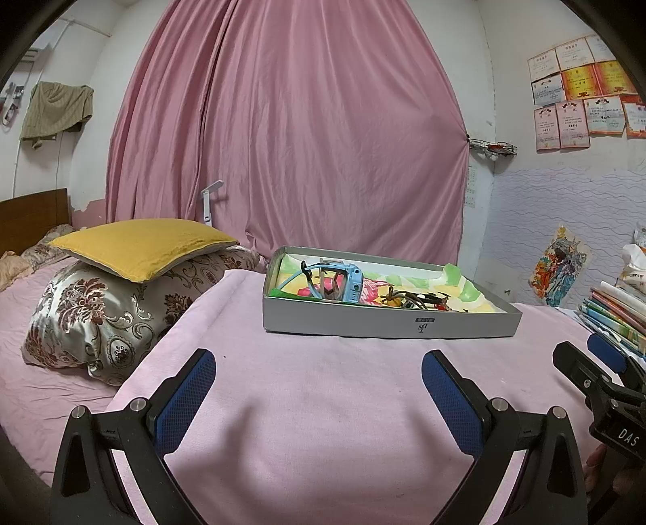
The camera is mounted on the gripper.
How far from the camera would you say the pink curtain at x=291, y=141 is? No need to be exact. Say it as you would aloud.
Answer:
one hundred twenty-six centimetres
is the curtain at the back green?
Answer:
no, it's pink
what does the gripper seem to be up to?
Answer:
it looks like it's about to pick up or sort the small items in the grey box.
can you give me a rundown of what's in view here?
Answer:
it's a bedroom with pink bedding, a yellow cushion resting on a patterned pillow, and a big pink curtain behind. a shallow grey box holding a light blue item and some dark tangled bits sits on the pink surface, with gripper jaws with blue pads in the foreground. there are certificate-like papers on the wall and a stack of books or papers off to the right.
Say how far the point at x=347, y=283 is from the yellow cushion at x=141, y=244. No need to be exact. Say it as you would aloud.
Answer:
forty-eight centimetres
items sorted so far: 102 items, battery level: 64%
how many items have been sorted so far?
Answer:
102 items have been sorted so far.
How much distance separates the camera from the yellow cushion at x=141, y=244? No need to be exact. Say it as you would aloud.
Answer:
forty-five centimetres
